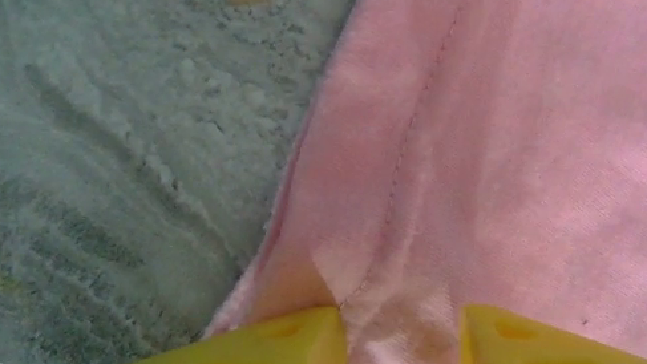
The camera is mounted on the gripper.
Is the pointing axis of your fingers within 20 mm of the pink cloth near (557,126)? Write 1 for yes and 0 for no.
0

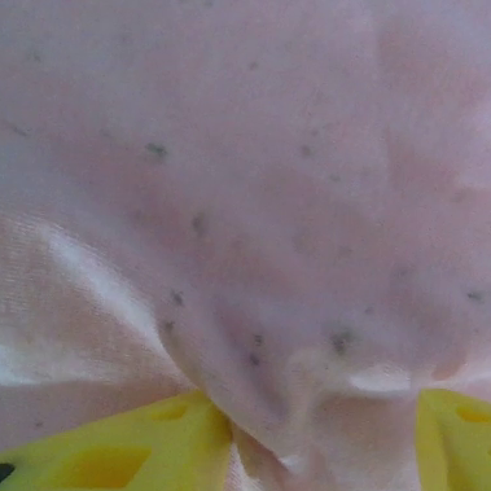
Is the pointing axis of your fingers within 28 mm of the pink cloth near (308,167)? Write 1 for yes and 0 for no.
0

